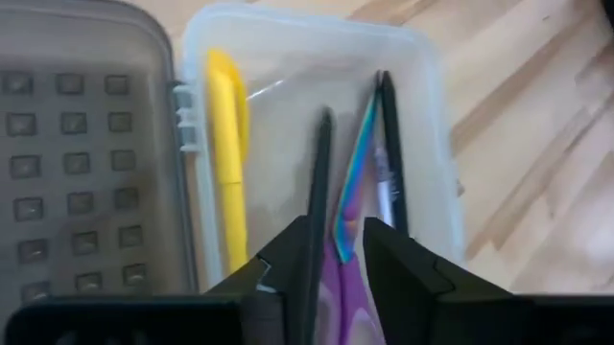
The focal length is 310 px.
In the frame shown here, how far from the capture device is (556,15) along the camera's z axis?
281 millimetres

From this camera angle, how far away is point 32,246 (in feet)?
0.399

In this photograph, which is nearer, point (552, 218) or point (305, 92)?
point (305, 92)

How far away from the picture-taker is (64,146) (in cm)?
12.7

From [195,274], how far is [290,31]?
0.123m

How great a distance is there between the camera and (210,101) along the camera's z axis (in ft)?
0.452

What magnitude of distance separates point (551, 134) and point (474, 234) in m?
0.130

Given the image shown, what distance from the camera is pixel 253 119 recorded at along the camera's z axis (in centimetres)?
15.8

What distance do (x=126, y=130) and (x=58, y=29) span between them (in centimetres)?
4.7

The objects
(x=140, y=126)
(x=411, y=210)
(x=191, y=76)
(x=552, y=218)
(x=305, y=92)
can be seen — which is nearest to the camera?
(x=191, y=76)

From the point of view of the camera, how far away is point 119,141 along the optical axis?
13.5 cm

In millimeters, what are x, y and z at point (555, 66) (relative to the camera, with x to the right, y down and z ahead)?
(222, -99, 277)

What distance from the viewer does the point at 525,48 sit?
10.20 inches

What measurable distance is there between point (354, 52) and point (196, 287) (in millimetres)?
152

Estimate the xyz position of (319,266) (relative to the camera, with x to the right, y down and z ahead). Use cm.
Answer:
(0.5, 4.6, 15.7)

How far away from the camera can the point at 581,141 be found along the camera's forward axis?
0.290 metres

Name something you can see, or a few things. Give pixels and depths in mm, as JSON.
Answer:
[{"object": "grey lid", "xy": [82, 172], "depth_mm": 129}, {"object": "black pen", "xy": [317, 200], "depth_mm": 161}]

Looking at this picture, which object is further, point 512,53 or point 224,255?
point 512,53
